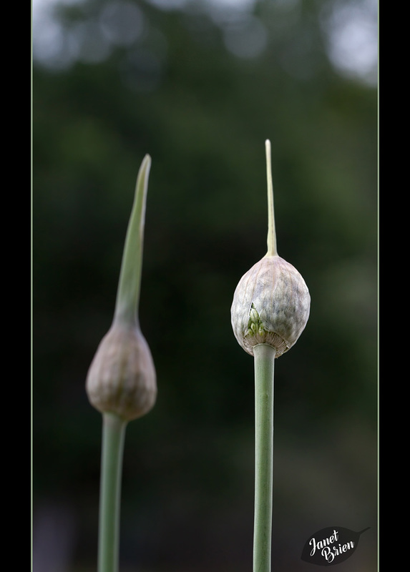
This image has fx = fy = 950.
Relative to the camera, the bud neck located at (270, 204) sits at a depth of 0.356 m.
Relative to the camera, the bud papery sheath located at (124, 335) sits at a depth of 0.311 m.
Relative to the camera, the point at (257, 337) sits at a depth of 0.352 m.
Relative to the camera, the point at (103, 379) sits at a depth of 0.310 m.
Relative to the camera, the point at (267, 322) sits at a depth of 0.351 m.
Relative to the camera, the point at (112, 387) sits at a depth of 0.311 m.
